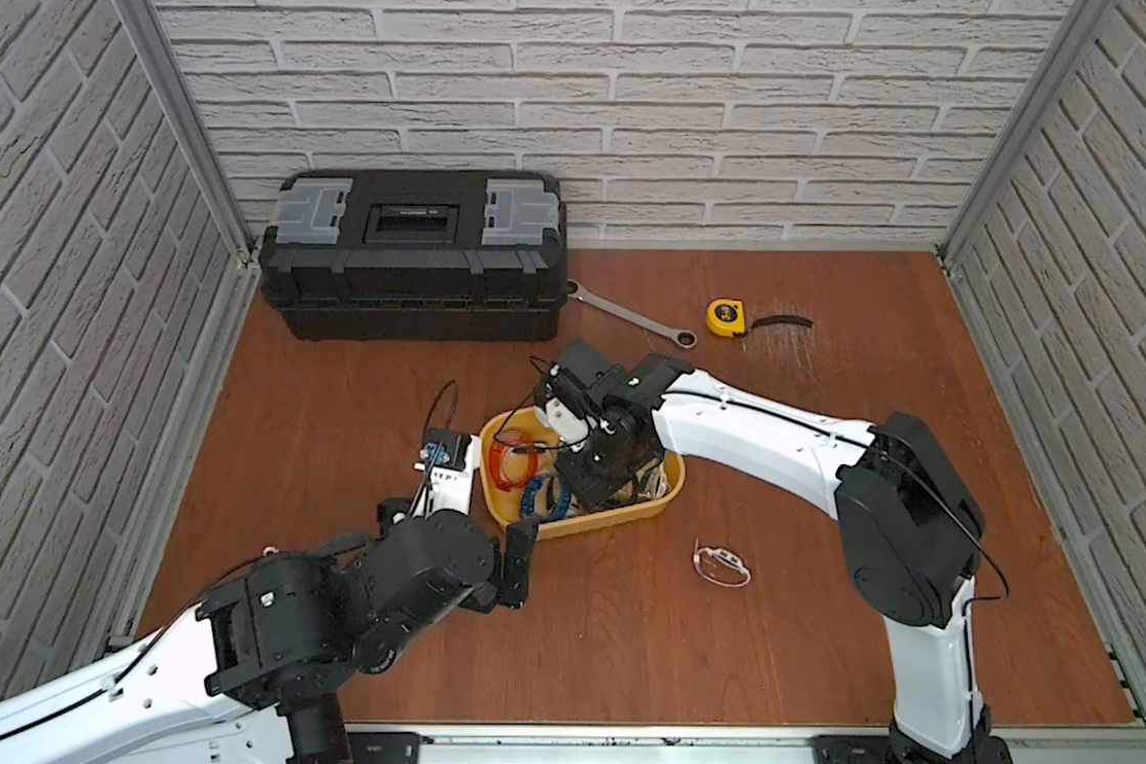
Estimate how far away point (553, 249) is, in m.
1.00
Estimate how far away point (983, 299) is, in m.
1.20
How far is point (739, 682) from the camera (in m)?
0.82
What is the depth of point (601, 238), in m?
1.27
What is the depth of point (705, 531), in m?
0.93
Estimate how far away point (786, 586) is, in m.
0.89
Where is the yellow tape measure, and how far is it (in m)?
(725, 316), 1.109 m
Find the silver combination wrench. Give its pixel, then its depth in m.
(686, 339), 1.110 m
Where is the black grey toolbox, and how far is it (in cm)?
(428, 254), 97.6 cm
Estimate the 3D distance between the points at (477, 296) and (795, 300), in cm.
50.7
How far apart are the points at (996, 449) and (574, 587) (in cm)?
60.2
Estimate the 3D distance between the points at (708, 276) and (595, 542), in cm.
48.4
